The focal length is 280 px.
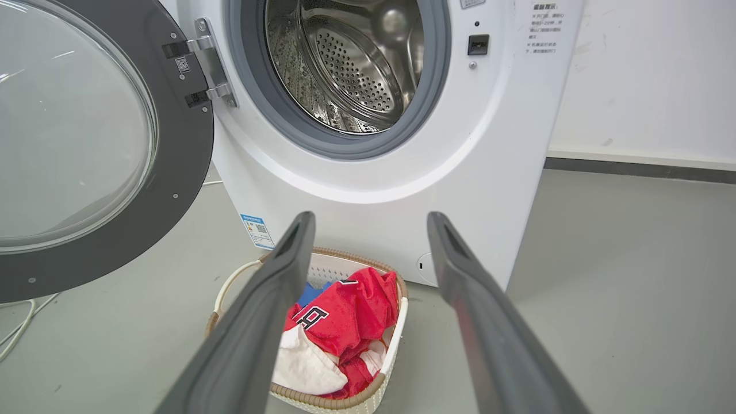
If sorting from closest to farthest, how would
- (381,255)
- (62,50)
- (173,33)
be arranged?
(62,50), (173,33), (381,255)

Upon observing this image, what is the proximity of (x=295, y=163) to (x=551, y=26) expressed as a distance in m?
0.43

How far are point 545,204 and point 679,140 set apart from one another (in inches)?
16.50

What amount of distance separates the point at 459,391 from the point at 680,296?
0.50 meters

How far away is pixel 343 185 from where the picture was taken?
0.53 m

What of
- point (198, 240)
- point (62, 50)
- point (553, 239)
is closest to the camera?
point (62, 50)

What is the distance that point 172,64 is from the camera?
1.369 feet

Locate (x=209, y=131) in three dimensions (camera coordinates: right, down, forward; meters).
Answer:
(-0.271, -0.125, 0.488)

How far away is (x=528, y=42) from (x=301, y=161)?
390 millimetres

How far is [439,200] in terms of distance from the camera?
45.6 cm

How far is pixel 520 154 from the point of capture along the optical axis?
1.207 feet

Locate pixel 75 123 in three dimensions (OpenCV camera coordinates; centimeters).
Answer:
(-39.1, -10.8, 36.6)

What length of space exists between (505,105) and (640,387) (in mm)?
508

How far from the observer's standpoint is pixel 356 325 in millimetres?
447

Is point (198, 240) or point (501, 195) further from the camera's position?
point (198, 240)

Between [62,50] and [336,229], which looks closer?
[62,50]

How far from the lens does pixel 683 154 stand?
0.77 meters

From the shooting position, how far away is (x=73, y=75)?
34.2 cm

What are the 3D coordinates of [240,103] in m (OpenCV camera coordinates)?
(-0.226, -0.181, 0.508)

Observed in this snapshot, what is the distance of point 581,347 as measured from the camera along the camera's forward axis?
0.49 metres

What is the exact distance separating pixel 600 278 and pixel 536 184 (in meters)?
0.39

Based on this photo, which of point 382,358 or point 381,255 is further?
point 381,255

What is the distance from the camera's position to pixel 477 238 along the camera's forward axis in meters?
0.48
